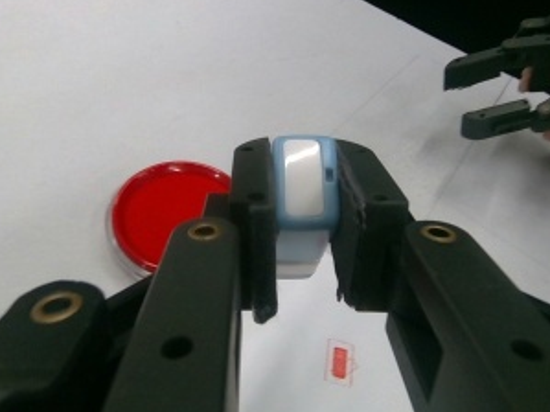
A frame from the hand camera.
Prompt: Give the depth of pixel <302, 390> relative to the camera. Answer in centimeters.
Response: 18.2

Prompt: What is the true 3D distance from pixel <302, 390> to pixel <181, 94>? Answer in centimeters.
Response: 21.9

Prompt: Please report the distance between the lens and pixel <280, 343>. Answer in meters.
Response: 0.194

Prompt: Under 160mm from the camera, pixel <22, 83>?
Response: no

